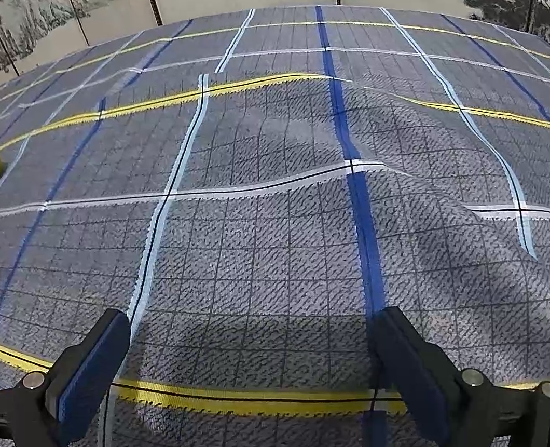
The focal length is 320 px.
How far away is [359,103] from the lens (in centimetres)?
19.5

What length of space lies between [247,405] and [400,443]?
2.23 inches

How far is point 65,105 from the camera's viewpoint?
0.30m

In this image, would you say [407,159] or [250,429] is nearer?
[250,429]

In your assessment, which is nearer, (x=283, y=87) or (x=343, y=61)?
(x=283, y=87)

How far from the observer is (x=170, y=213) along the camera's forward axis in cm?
16.6

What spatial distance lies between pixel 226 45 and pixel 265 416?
0.36 metres

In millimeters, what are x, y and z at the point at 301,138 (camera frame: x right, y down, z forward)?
(15, -48, 177)

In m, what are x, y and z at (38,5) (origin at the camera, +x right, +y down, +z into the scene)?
(-0.923, -0.880, 0.778)

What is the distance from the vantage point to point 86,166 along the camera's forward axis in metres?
0.21

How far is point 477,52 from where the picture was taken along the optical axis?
0.928 feet

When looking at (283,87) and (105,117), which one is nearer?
(283,87)

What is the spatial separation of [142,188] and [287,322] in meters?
0.12

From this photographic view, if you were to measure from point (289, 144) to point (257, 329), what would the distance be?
104 mm

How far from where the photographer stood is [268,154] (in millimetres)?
177

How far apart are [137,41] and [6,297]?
1.467 ft

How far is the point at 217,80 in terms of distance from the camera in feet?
0.77

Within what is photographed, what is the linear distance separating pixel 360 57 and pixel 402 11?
24.0 cm

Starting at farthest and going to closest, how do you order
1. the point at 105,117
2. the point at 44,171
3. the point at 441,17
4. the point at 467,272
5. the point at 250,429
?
the point at 441,17
the point at 105,117
the point at 44,171
the point at 467,272
the point at 250,429

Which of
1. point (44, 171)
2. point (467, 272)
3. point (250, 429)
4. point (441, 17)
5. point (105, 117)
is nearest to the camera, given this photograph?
point (250, 429)

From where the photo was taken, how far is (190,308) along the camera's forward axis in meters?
0.13

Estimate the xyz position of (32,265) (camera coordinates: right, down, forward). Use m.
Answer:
(-0.148, 0.026, 0.153)

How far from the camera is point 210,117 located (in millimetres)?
223
